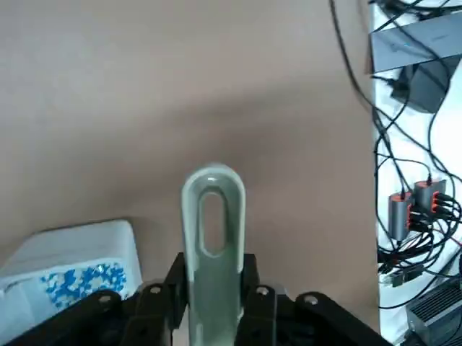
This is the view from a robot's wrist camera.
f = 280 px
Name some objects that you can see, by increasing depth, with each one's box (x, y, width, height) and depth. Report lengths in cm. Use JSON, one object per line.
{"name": "white plastic container", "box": [0, 220, 141, 125], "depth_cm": 29.6}
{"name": "black electronic device", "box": [370, 12, 92, 61], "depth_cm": 45.2}
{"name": "black power adapter", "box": [391, 56, 70, 57], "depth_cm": 48.7}
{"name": "black electronic device", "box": [388, 192, 26, 49], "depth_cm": 56.0}
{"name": "black electronic device", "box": [414, 179, 32, 34], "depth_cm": 56.9}
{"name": "black electronic device", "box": [406, 278, 56, 68], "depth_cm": 65.8}

